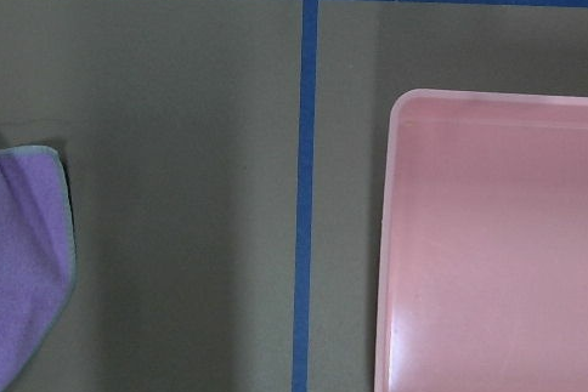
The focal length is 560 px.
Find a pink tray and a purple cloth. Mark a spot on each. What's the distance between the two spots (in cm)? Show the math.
Pink tray: at (555, 279), depth ≈ 37.1 cm
Purple cloth: at (12, 214), depth ≈ 34.1 cm
Difference across the image ≈ 34.4 cm
Depth difference = 37.1 - 34.1 = 3.0 cm
Distance = sqrt(difference across the image^2 + depth difference^2) = sqrt(34.4^2 + 3.0^2) = 34.5 cm
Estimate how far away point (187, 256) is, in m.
0.37
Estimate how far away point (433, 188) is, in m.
0.37
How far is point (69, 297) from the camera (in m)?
0.37
